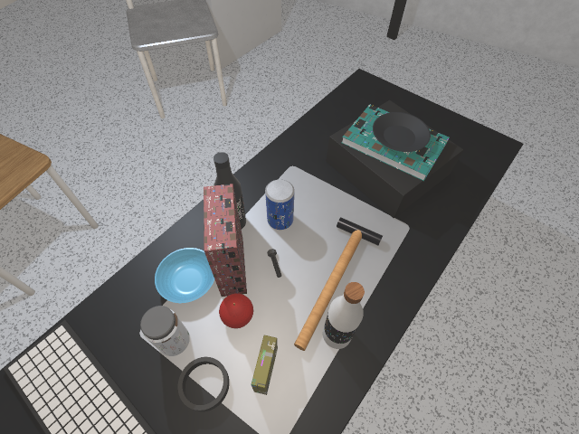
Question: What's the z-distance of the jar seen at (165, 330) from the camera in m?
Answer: roughly 0.633 metres

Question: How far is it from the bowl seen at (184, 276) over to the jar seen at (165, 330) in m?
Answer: roughly 0.201 metres

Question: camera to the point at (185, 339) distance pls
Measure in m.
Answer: roughly 0.711 metres

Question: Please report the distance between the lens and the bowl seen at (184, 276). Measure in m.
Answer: roughly 0.822 metres

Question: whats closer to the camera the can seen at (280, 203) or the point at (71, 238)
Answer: the can seen at (280, 203)

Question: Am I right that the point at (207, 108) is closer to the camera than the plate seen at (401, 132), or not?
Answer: no

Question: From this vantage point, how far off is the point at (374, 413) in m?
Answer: roughly 1.319 metres

